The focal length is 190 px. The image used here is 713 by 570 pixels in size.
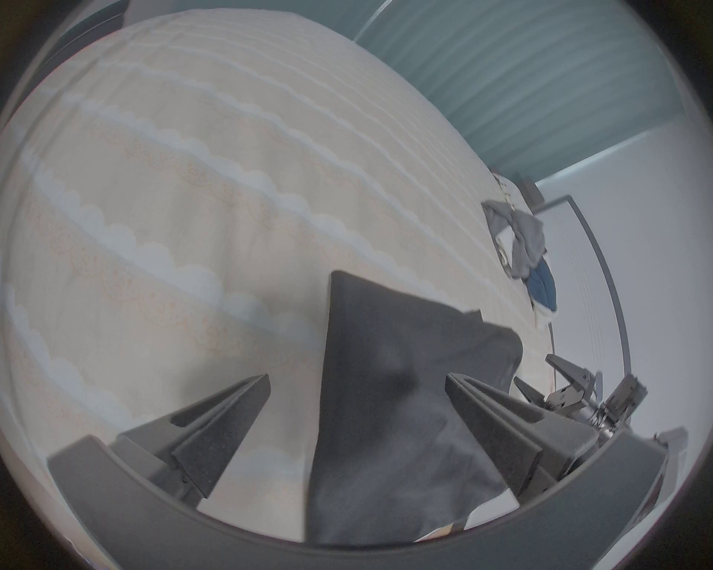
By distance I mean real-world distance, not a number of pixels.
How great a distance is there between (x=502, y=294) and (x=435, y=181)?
259 mm

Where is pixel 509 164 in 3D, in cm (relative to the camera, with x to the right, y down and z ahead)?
(125.7, -99.1, 113.3)

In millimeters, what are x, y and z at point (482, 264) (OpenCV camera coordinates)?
(227, -38, 301)

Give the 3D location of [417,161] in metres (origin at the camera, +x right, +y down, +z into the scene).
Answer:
(0.099, -0.198, 0.265)

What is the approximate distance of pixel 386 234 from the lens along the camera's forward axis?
167mm

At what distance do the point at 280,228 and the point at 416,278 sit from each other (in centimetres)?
12.5

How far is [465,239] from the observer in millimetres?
279

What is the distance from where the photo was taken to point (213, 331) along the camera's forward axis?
0.080m

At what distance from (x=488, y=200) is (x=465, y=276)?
1.176 feet

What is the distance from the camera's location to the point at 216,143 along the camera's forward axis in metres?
0.098

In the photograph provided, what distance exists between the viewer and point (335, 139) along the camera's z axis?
0.550 ft

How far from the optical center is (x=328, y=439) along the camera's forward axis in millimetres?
85

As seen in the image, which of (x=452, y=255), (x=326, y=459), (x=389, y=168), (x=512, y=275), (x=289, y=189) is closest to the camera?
(x=326, y=459)

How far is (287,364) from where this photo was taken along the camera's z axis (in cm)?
9.5

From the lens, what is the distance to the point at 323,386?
9.8 centimetres

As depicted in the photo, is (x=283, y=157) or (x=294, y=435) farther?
(x=283, y=157)

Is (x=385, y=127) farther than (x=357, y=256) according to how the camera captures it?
Yes

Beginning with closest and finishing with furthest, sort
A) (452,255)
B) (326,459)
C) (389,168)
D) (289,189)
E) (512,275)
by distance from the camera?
(326,459), (289,189), (389,168), (452,255), (512,275)

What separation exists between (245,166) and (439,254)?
0.688ft

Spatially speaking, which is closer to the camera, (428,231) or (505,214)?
(428,231)

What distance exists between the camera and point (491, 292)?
295mm

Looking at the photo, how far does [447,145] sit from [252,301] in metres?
0.658

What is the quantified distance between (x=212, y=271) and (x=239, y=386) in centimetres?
5.9
